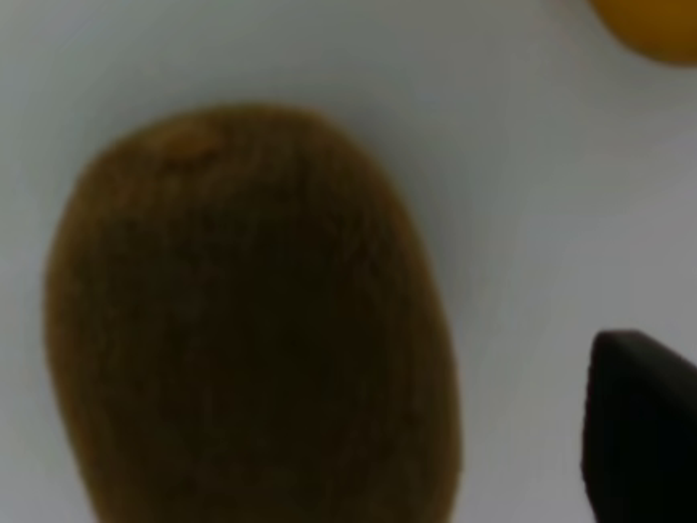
* **the brown kiwi position wrt fingertips:** right 3 mm, up 5 mm, forward 33 mm
